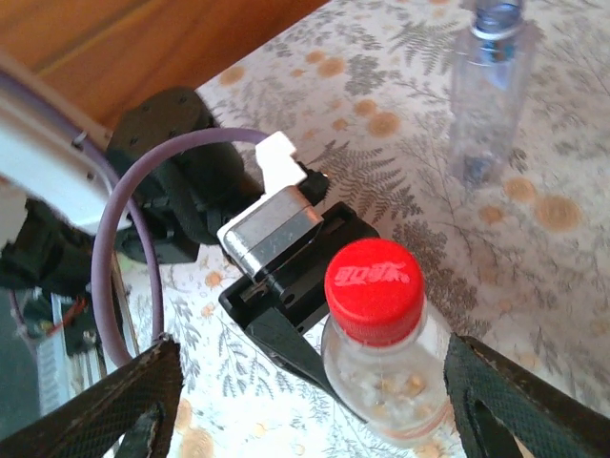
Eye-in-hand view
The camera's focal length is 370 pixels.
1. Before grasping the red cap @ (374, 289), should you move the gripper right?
Yep
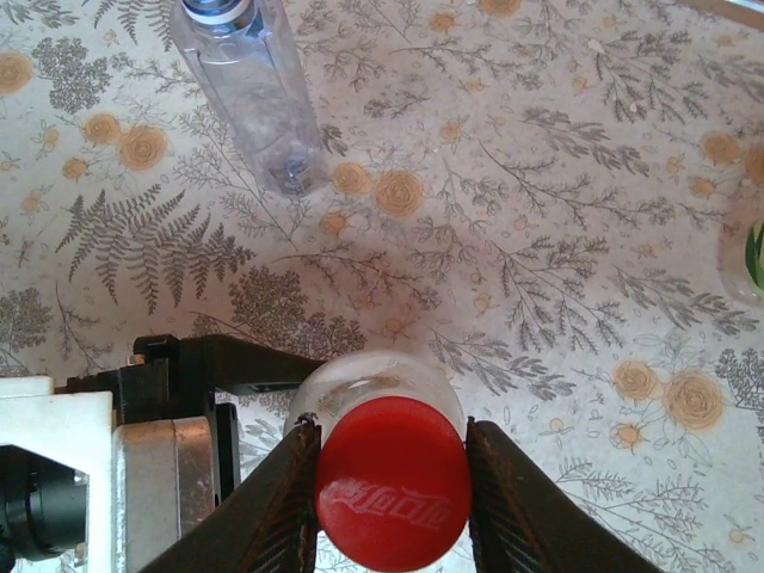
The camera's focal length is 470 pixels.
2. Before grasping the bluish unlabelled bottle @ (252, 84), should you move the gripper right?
Nope
